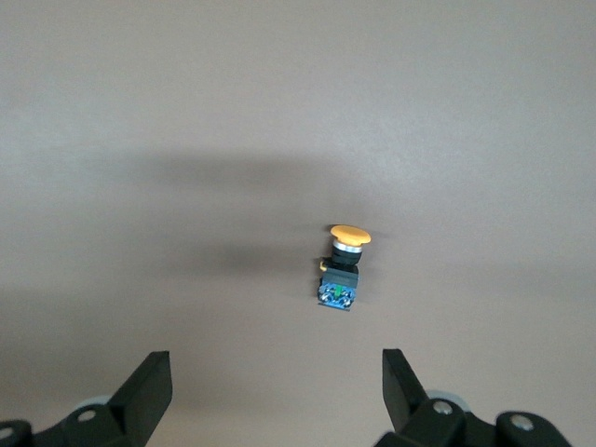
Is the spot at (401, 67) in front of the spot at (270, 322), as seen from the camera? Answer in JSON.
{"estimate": true}
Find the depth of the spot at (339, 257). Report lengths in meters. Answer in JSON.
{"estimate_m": 0.35}
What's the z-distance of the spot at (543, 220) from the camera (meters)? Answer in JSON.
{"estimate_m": 0.35}
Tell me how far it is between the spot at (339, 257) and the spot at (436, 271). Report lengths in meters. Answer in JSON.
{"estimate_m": 0.11}
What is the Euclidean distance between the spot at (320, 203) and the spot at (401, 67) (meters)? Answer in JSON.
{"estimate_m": 0.15}
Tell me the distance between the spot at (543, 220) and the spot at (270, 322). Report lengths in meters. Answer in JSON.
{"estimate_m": 0.30}
